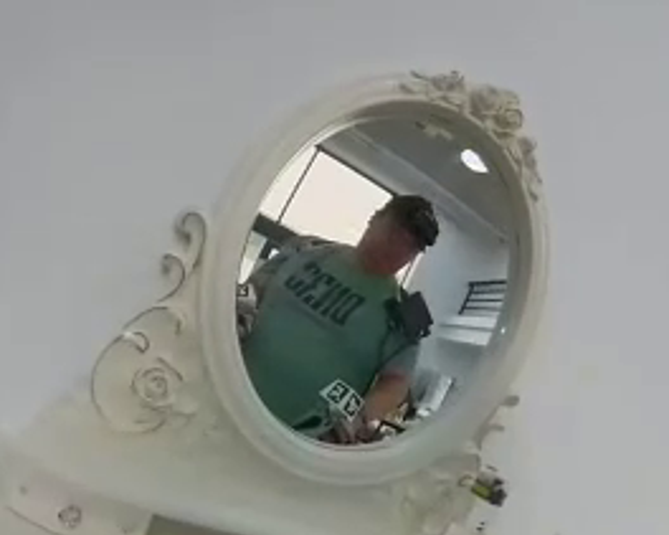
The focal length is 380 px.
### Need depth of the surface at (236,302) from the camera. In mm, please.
Approx. 544 mm.

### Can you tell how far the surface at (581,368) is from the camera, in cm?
Approx. 65.7 cm.

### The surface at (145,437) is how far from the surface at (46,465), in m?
Approx. 0.134 m.

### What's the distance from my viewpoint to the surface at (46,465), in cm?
Approx. 34.7 cm.

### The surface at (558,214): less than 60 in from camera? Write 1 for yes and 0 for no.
1

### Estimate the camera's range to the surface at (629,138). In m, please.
Approx. 0.743 m.

